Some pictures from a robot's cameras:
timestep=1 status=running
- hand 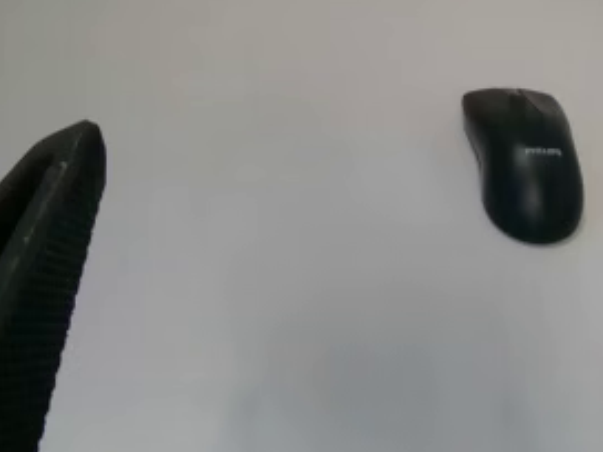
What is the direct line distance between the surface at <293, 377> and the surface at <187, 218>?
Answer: about 0.109m
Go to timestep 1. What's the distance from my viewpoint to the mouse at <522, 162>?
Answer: about 0.381m
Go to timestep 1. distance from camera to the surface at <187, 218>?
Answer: about 0.386m
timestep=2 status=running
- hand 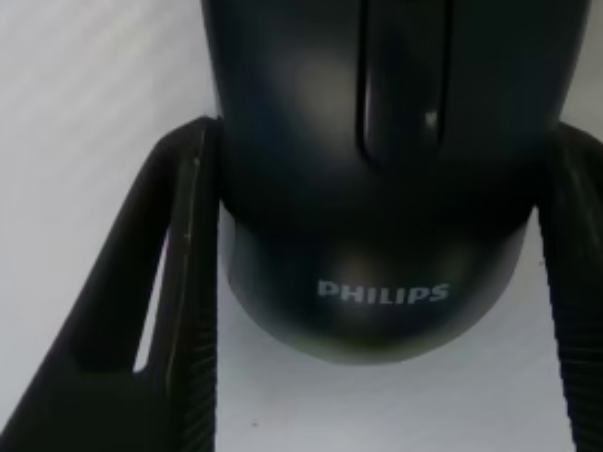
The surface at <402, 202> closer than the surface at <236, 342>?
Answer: yes
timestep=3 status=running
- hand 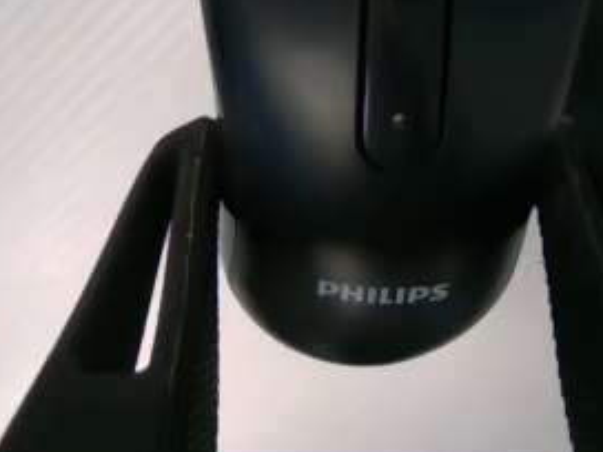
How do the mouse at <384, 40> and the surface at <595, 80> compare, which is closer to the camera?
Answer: the mouse at <384, 40>
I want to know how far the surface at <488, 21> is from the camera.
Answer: about 0.093m
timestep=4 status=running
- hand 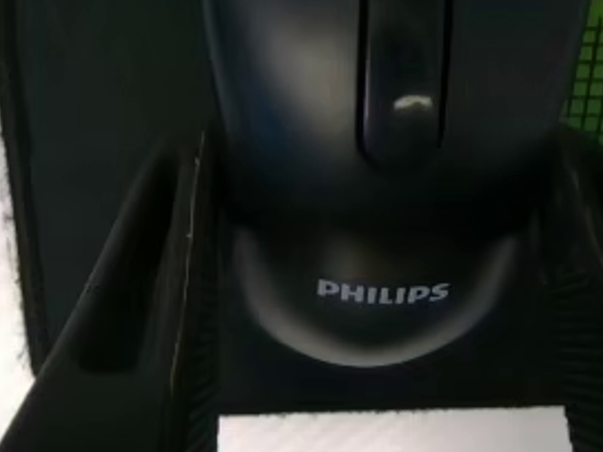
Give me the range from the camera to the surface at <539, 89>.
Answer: about 0.098m
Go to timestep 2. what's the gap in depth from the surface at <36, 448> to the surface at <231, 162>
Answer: about 0.036m
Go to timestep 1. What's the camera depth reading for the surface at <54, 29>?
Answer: about 0.490m
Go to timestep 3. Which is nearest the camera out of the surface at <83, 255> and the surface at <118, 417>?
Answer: the surface at <118, 417>
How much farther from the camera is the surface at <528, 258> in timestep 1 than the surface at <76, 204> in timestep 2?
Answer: 0.234m
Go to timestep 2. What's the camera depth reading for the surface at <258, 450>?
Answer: about 0.177m
